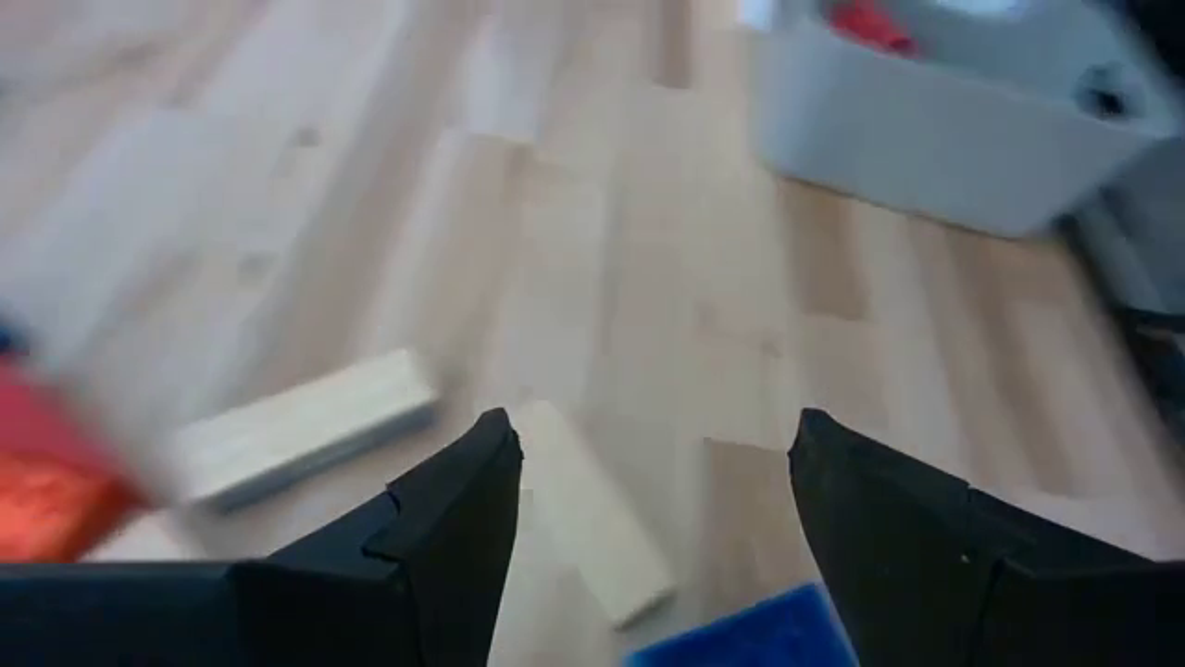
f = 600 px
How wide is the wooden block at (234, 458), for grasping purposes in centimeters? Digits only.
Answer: 2.6
